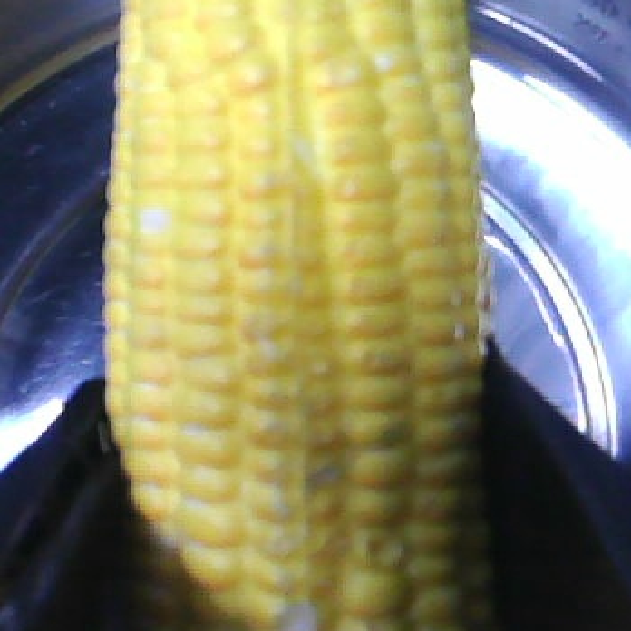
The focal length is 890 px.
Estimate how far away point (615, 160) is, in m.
0.167
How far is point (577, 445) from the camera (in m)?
0.084
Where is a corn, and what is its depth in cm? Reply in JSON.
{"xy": [298, 318], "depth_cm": 9.2}
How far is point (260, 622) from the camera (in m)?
0.088
